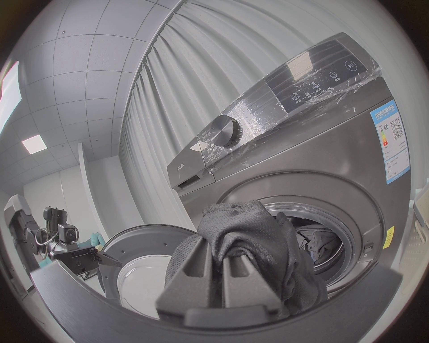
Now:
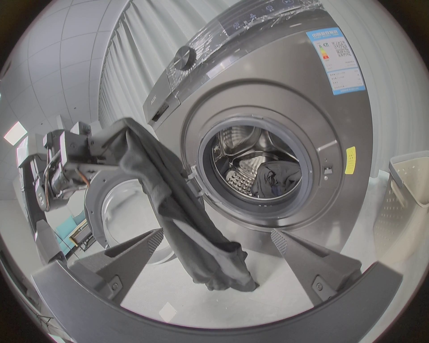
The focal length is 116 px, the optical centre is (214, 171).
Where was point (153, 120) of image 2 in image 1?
[178, 186]
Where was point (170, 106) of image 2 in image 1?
[202, 179]
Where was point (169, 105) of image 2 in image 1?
[201, 177]
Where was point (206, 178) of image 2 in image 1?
hidden
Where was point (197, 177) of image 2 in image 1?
hidden
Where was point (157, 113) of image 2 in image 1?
[184, 182]
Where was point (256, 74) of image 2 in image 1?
[315, 165]
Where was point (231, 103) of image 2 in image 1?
[280, 192]
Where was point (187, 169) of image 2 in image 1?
hidden
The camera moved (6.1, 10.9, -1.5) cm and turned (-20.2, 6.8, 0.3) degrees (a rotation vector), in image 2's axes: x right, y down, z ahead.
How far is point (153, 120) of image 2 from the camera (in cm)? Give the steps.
Same point in image 1: (178, 186)
Lens distortion: too large to triangulate
Depth ≈ 37.3 cm
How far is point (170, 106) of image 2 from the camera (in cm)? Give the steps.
Same point in image 1: (202, 179)
Lens distortion: too large to triangulate
Depth ≈ 29.6 cm
